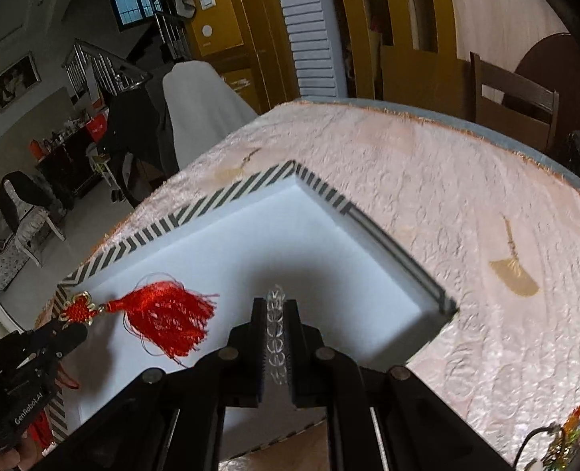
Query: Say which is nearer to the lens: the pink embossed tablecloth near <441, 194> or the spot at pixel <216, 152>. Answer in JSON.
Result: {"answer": "pink embossed tablecloth near <441, 194>"}
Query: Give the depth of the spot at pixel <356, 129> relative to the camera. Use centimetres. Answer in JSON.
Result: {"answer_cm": 39.4}
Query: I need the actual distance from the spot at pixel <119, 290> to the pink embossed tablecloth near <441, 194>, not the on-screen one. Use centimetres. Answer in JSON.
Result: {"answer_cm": 39.3}
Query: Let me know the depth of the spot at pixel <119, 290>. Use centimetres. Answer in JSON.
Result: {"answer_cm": 21.9}
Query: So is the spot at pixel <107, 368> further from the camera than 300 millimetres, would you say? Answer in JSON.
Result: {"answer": false}
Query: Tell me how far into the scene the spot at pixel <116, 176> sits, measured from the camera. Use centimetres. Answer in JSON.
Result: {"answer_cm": 81.4}
